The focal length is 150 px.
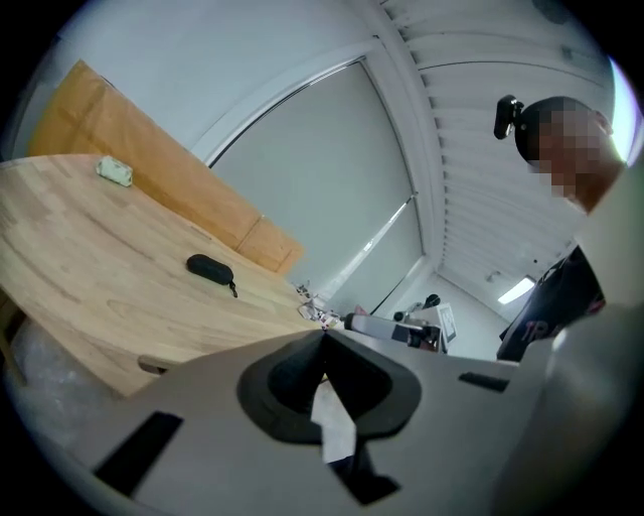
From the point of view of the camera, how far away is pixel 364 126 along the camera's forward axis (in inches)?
42.91

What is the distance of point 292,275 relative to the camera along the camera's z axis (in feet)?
4.708

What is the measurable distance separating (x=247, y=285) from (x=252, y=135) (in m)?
0.886

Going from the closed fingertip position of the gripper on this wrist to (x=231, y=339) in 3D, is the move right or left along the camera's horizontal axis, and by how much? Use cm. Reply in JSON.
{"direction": "left", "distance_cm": 23.5}

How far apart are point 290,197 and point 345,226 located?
66.2 centimetres

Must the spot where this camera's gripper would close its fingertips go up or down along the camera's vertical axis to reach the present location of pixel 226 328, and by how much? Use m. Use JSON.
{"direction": "down", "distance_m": 0.135}

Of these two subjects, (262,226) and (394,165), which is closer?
(262,226)

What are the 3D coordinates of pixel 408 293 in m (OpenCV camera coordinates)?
(2.017, 0.894, 3.244)

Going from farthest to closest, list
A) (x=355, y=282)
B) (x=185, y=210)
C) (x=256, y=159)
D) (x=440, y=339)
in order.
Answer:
(x=355, y=282)
(x=256, y=159)
(x=185, y=210)
(x=440, y=339)

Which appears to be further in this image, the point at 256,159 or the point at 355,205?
the point at 355,205

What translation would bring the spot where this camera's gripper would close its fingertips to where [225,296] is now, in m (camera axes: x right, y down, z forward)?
(-0.321, 0.079, 0.324)

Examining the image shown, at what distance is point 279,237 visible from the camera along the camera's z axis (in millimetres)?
947

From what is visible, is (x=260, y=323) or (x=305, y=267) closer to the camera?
(x=260, y=323)

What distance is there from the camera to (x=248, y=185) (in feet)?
2.871

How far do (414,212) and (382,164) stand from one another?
113.7 centimetres

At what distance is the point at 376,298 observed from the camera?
2749 mm

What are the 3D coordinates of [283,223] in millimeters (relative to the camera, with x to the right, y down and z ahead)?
(-305, -255, 1143)

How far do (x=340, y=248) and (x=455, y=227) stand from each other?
7.591 ft

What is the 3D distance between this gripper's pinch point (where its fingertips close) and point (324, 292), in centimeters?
175.5

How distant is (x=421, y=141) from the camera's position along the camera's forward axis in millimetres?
1281

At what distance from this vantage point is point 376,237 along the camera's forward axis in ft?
6.173

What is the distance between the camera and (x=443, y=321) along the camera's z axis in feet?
0.573

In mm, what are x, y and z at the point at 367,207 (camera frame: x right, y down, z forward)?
(490, -530, 1561)

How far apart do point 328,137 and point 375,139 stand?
56.5 centimetres

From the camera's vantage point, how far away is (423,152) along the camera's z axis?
1390 mm

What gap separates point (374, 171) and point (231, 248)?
4.810 ft

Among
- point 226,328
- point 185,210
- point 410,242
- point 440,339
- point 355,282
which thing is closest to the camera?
point 440,339
